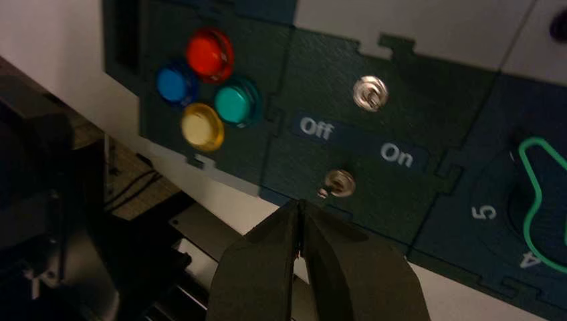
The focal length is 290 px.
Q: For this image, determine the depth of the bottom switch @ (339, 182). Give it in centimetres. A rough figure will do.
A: 17
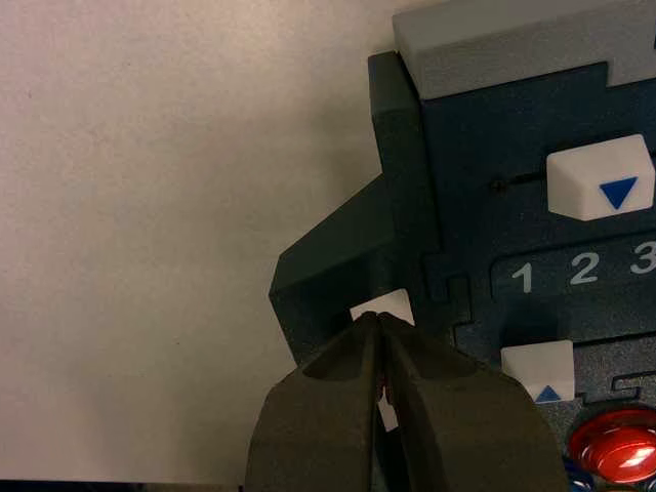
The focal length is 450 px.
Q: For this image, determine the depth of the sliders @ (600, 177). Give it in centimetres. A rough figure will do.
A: 8
